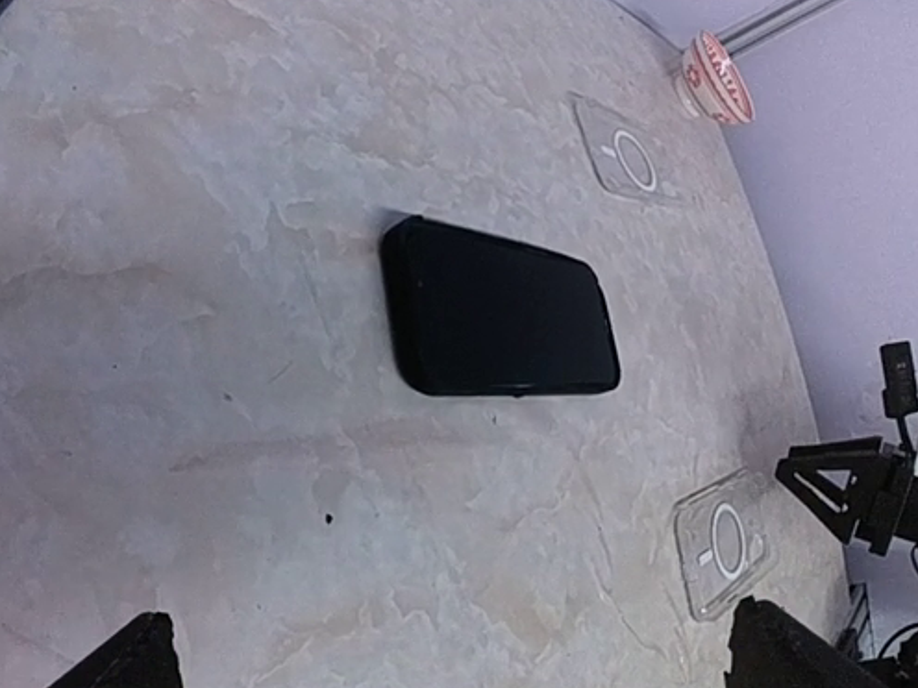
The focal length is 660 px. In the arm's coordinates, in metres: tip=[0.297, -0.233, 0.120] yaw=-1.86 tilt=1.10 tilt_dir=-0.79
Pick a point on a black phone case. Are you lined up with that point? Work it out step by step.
Black phone case: at (421, 372)
Going straight down, the gripper lands at: (190, 627)
Offset right in the image: about 0.081 m
Offset up in the image: about 0.099 m
Image right, in the arm's axes = (cos(yaw), sin(yaw)) = (cos(-1.86), sin(-1.86)) = (-0.285, -0.958)
Image up, in the arm's axes = (-sin(yaw), cos(yaw)) = (0.958, -0.285)
Move = offset right * image right + offset up * image up = 0.081 * (-0.285, -0.958) + 0.099 * (0.958, -0.285) = (0.072, -0.106) m
Goal = tip + move = (0.297, -0.233) + (0.072, -0.106) = (0.369, -0.339) m
Distance to move = sqrt(0.072^2 + (-0.106)^2) = 0.128 m
Lined up (within 0.02 m)? 0.128 >= 0.02, so no
